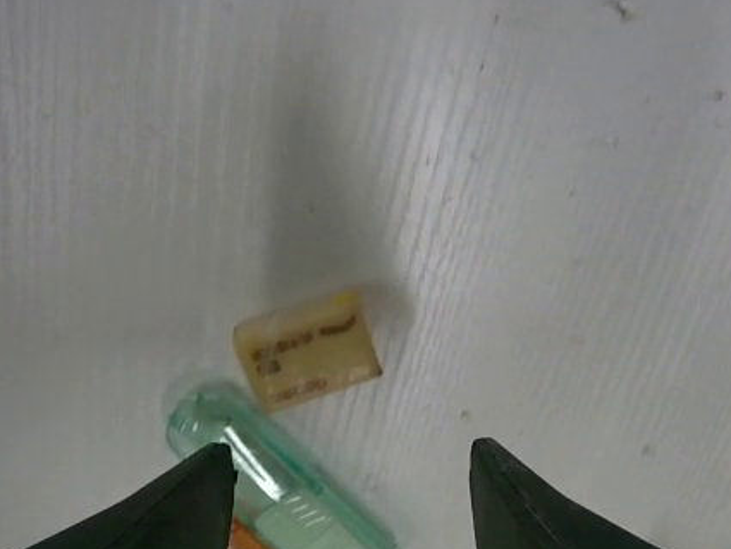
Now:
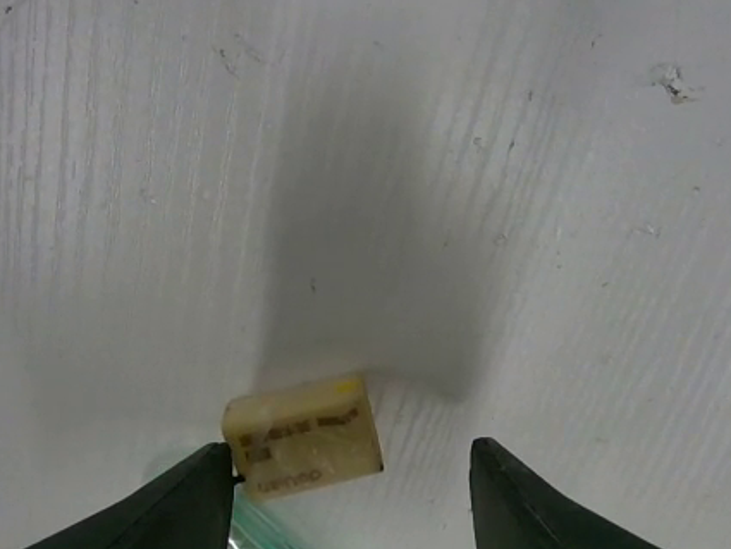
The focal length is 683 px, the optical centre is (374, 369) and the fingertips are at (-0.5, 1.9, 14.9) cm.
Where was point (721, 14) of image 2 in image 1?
out of view
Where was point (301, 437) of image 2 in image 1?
[306, 348]
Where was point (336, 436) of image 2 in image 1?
[337, 344]
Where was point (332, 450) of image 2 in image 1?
[335, 358]
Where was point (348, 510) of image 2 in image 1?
[351, 419]
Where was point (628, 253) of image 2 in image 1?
[591, 163]
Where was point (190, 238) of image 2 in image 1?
[196, 166]
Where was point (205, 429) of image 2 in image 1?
[216, 350]
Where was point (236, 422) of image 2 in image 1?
[246, 339]
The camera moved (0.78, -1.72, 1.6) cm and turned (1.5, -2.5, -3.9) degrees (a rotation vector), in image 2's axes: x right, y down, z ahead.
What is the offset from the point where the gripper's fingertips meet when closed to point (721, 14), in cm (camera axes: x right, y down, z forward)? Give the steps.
Same point in image 1: out of view, so can't triangulate
Depth by eye ≈ 13.1 cm
Right of the camera ≈ 6.8 cm
Down from the camera ≈ -6.9 cm
From the fingertips = (right, down, depth) - fingertips = (6.8, -6.9, 13.1) - (-0.5, 1.9, 14.9) = (7.3, -8.8, -1.8) cm
Between the fingers? no
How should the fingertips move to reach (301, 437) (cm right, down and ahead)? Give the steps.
Same point in image 1: (306, 348)
Lens distortion: small
Corrected for the turn = (306, 348) rotated by (-1.5, 2.5, 3.9) degrees = (337, 362)
Shift in y = 362 - 437 = -75 px
Pixels from centre = 362 - 369 = -7 px
Depth = (focal length * move down - pixels from centre * move ahead) / shift = (683 * (-1.72) - (-7) * 1.6) / (-75) = (-1174.76 - (-11.2)) / (-75) = -1163.56 / (-75) = 15.5 cm
Right of the camera = (x - centre x) * depth / focal length = (301 - 374) * 15.5 / 683 = -1.7 cm
Down from the camera = (y - centre y) * depth / focal length = (437 - 369) * 15.5 / 683 = 1.5 cm
From the fingertips = (right, down, depth) - fingertips = (-1.7, 1.5, 15.5) - (-0.5, 1.9, 14.9) = (-1.2, -0.4, 0.6) cm
Between the fingers? maybe
